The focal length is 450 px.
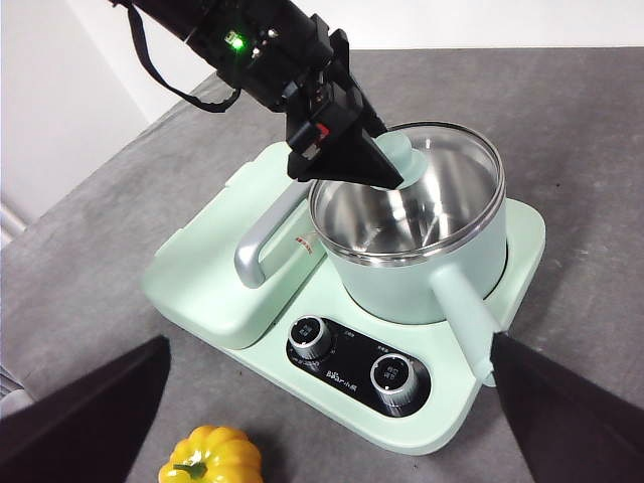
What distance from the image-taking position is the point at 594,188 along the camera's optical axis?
0.48m

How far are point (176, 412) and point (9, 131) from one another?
1225 mm

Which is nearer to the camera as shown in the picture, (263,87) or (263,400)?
(263,87)

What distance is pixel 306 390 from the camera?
1.218 feet

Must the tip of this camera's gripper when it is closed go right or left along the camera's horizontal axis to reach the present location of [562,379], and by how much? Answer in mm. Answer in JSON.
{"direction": "right", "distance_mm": 47}

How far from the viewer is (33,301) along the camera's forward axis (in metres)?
0.66

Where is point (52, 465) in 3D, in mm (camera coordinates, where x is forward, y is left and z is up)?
(79, 48, -39)

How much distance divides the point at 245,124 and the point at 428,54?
0.34 m

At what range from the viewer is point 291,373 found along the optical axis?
15.17 inches

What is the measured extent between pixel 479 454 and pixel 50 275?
649 mm

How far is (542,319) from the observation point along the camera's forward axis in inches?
15.98

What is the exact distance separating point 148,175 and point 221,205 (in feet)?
1.17

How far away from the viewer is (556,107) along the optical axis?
0.59m

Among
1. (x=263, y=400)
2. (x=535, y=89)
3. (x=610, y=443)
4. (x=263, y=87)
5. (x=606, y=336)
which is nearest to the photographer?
(x=610, y=443)

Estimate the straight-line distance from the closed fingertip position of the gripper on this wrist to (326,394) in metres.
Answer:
0.26

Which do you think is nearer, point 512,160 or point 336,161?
point 336,161

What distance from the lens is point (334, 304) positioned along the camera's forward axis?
0.42 m

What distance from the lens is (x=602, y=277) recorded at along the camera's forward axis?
0.41 m

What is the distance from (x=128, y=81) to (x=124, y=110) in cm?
9.8

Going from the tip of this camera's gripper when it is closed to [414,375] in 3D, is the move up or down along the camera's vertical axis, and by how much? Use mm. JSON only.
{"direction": "down", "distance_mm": 71}

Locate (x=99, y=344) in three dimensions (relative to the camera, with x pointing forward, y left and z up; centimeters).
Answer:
(56.1, 28.4, -12.9)

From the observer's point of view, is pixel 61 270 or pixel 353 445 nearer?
pixel 353 445

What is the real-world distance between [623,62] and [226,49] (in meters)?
0.57

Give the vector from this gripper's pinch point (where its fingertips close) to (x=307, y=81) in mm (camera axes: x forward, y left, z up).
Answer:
(173, 16, 133)

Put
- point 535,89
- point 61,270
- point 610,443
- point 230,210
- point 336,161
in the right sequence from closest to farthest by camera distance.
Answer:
1. point 610,443
2. point 336,161
3. point 230,210
4. point 535,89
5. point 61,270

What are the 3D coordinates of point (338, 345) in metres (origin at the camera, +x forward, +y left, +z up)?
(0.387, -0.007, -0.090)

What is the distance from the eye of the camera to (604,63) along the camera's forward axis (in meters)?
0.62
